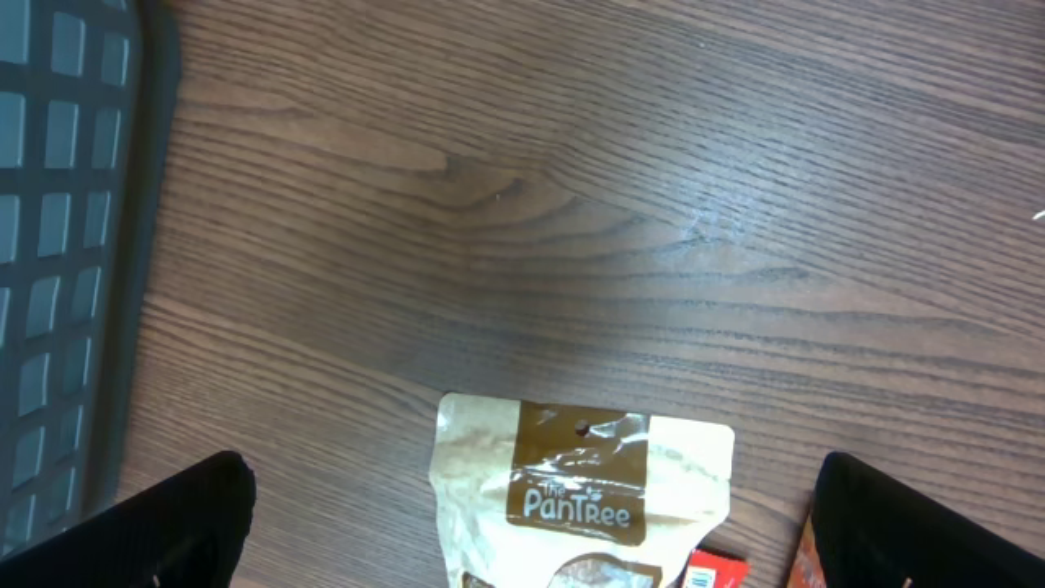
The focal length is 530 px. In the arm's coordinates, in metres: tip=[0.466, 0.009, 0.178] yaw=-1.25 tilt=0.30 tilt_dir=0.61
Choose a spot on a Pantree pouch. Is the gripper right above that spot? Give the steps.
Pantree pouch: pixel (582, 490)
Where the gripper would land: (555, 302)
Gap right in the picture ≈ 0.016 m
Gap up in the picture ≈ -0.094 m
Picture right, in the arm's axes = (cos(yaw), sin(yaw)) = (cos(-1.25), sin(-1.25)) = (0.315, -0.949)
Picture up, in the arm's axes = (-sin(yaw), cos(yaw)) = (0.949, 0.315)
Move = gap right * picture right + gap up * picture up = 0.016 * (0.315, -0.949) + (-0.094) * (0.949, 0.315) = (-0.084, -0.045) m
Target = tip + move = (0.466, 0.009) + (-0.084, -0.045) = (0.382, -0.036) m
Length of the move = sqrt((-0.084)^2 + (-0.045)^2) = 0.095 m
Lined up (within 0.02 m)? 0.095 >= 0.02, so no
